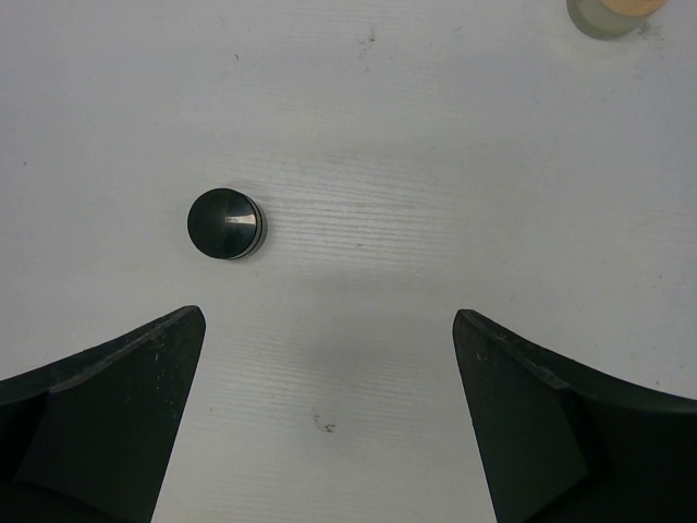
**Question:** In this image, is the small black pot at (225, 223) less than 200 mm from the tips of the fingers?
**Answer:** Yes.

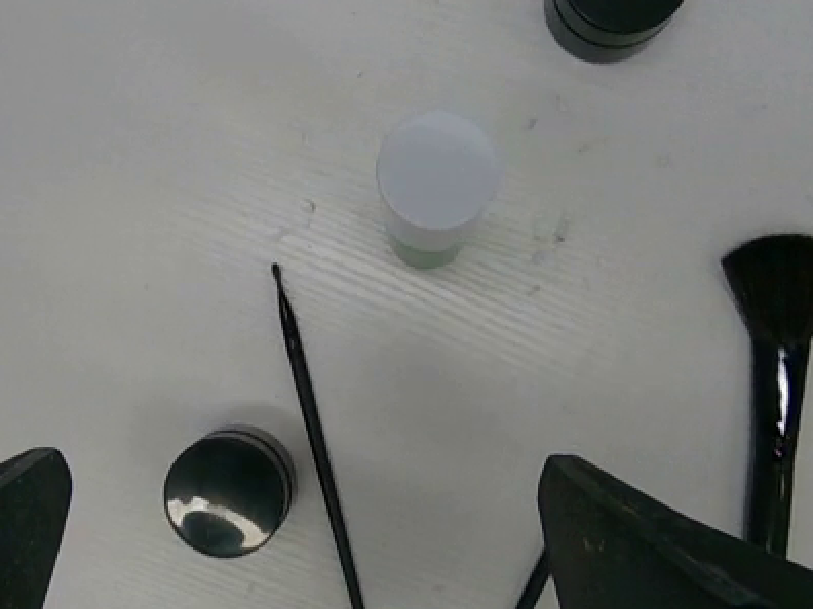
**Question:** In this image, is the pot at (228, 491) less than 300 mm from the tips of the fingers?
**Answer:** Yes.

